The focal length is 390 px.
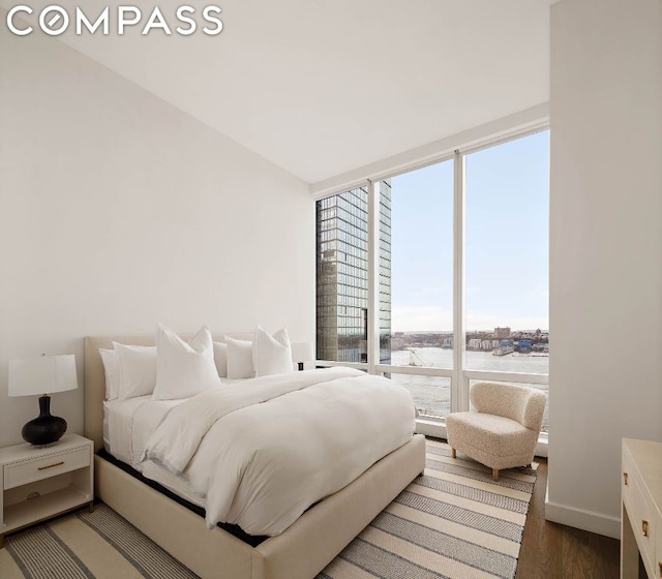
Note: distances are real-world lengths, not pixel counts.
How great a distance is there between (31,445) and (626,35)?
13.7 feet

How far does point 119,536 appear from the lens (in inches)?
84.6

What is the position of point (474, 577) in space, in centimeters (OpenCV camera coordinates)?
(67, 135, 182)

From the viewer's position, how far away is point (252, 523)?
1.59 meters

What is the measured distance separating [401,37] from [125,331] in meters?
2.96

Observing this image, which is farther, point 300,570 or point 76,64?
point 76,64

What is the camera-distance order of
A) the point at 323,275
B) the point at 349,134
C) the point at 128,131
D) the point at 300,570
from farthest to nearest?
1. the point at 323,275
2. the point at 349,134
3. the point at 128,131
4. the point at 300,570

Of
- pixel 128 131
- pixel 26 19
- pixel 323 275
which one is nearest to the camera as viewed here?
pixel 26 19

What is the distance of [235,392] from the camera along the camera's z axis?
2137mm

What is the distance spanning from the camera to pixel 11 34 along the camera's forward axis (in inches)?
99.1

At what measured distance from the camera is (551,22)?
2375mm

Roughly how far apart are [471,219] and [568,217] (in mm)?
1691

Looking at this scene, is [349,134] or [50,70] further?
[349,134]

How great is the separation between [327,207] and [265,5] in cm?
288

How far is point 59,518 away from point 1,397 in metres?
0.81

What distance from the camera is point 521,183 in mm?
3688

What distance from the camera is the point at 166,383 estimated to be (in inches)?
98.9

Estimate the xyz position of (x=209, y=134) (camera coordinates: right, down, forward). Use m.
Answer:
(-1.20, -1.53, 3.83)

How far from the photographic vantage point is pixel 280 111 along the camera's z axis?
11.7ft

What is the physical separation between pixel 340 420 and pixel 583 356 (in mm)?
1439

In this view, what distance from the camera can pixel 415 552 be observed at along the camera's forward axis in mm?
2002

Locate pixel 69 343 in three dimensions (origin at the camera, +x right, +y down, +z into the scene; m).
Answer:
(-1.81, 0.38, 2.69)

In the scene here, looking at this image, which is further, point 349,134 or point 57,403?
point 349,134
